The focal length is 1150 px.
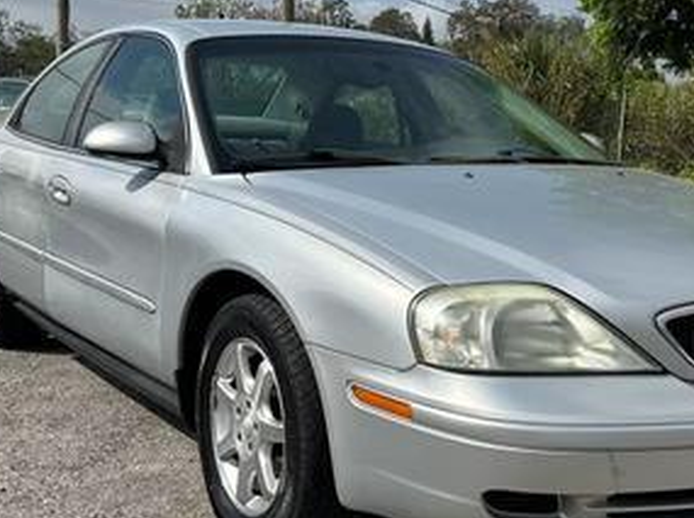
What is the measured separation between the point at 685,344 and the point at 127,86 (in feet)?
7.99

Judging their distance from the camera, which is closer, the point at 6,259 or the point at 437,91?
the point at 437,91

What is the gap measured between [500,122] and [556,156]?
262mm

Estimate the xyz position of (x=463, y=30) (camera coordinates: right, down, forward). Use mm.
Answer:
(2474, -4825, 24045)

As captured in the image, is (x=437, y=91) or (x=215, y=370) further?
(x=437, y=91)

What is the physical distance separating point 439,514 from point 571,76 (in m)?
17.8

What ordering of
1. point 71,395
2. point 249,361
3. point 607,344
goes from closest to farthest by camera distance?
point 607,344 → point 249,361 → point 71,395

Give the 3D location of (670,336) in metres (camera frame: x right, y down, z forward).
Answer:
(0.74, 0.18, 2.56)

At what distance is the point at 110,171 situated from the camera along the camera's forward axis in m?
4.00

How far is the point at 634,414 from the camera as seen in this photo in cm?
245

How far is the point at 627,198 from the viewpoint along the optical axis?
341 centimetres

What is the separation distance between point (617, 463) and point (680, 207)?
117 cm

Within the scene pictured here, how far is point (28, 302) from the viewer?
485 centimetres

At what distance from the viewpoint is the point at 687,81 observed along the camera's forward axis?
61.8ft

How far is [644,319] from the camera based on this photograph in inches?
101

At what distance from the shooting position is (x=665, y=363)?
8.34ft

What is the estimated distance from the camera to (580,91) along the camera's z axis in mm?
19691

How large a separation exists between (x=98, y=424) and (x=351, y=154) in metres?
1.48

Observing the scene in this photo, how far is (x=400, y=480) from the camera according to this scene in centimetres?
263

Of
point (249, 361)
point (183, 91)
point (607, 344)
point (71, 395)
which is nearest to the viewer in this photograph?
point (607, 344)

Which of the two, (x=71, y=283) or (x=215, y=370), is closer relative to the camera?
(x=215, y=370)

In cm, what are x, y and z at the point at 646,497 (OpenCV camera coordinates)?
(67, 53, 253)

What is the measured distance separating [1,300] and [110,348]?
156 cm
